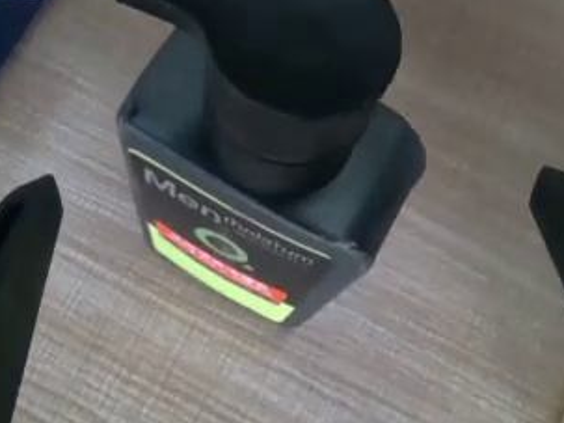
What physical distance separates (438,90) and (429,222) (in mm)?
55

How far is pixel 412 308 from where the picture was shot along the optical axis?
209 mm

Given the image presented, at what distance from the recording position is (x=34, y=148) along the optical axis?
0.210 m

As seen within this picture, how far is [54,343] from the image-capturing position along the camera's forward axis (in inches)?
7.46

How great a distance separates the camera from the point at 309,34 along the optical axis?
3.44 inches

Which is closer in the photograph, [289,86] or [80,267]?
[289,86]

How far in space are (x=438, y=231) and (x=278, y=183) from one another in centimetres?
12.7

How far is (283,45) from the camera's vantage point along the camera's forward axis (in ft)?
0.285

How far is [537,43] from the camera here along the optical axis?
0.253m

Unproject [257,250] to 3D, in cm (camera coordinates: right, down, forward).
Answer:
(-0.6, 0.9, 13.5)

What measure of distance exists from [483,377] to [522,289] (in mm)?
35

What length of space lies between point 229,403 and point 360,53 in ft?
0.449

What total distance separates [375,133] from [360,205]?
0.015 metres

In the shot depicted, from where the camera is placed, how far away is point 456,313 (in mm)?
211

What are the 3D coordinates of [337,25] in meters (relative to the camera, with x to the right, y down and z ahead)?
(0.008, -0.027, 0.088)

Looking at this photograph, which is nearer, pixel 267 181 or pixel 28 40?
pixel 267 181

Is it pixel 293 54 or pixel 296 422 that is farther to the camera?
pixel 296 422

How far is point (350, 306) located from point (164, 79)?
11.7cm

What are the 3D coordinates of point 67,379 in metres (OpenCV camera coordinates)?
(-0.068, 0.053, 0.186)

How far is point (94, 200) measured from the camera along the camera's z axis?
0.677 ft

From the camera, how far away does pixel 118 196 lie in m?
0.208
